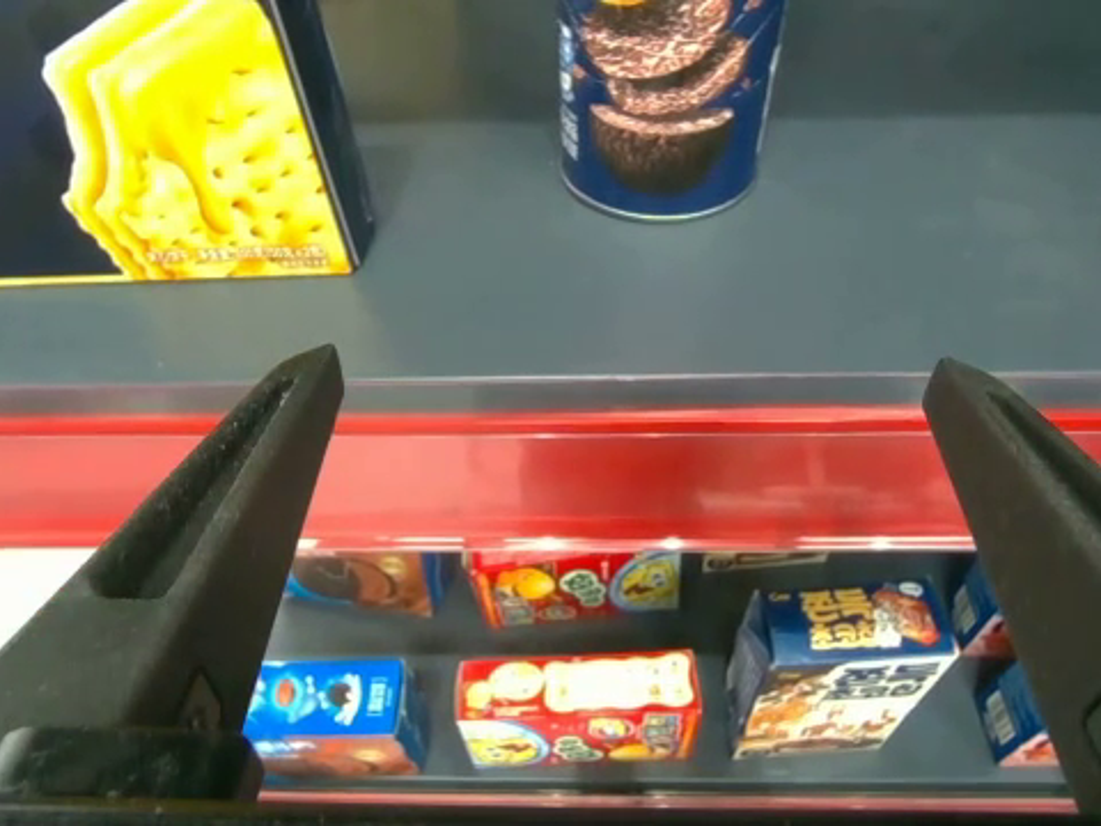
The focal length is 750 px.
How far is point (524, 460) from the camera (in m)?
0.19
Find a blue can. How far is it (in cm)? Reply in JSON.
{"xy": [668, 115], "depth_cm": 19.8}
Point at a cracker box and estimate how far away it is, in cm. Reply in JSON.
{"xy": [141, 138], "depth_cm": 18.2}
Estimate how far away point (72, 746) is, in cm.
6.3
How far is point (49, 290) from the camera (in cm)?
21.3
